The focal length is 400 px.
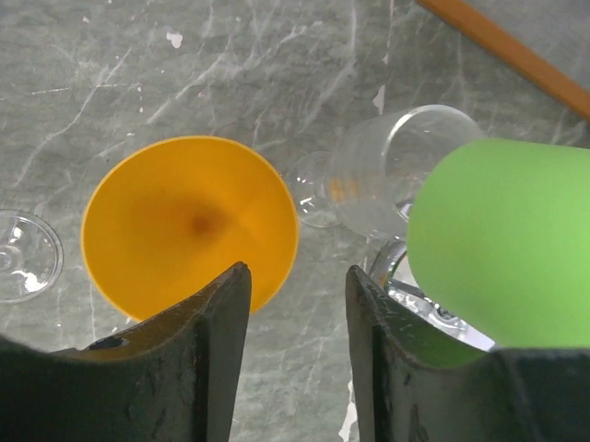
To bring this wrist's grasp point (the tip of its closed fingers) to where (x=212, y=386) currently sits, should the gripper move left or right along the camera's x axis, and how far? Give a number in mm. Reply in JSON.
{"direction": "left", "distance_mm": 20}

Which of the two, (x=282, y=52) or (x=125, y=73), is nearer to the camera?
(x=125, y=73)

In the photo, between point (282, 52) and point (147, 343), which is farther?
point (282, 52)

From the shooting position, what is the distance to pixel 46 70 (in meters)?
0.298

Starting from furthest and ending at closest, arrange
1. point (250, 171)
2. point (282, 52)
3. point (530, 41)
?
point (530, 41) > point (282, 52) > point (250, 171)

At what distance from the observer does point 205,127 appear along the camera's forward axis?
32.3 centimetres

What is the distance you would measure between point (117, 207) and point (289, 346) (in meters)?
0.215

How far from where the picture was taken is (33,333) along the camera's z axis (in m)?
0.301

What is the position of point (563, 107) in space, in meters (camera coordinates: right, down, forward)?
(0.280, -0.119, 0.398)

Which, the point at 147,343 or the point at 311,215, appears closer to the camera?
the point at 147,343

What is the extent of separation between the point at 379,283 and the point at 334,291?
4.0 cm

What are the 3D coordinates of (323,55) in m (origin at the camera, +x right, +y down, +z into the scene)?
(0.025, -0.143, 0.342)

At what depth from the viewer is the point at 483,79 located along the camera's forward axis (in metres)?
0.377

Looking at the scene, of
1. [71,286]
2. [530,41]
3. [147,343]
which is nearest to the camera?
[147,343]

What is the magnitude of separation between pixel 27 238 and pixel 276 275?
8.76 inches

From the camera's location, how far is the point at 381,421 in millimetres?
71

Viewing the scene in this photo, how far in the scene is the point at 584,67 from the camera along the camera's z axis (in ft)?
1.318

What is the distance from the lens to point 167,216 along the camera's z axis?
229 mm

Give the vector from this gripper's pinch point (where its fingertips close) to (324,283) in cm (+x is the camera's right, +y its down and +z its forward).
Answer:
(2.5, 3.6, 19.8)

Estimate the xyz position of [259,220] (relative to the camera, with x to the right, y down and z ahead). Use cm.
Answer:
(-1.9, 0.0, 21.4)

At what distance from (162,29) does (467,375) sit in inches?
13.48

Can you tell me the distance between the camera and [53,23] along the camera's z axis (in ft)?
0.978

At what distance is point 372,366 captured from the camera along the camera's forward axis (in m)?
0.083

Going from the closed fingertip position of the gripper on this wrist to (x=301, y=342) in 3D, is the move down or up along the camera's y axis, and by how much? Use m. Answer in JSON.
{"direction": "down", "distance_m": 0.087}

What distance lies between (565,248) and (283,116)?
261 mm

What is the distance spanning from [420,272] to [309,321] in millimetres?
195

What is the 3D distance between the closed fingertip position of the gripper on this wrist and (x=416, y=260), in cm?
5.4
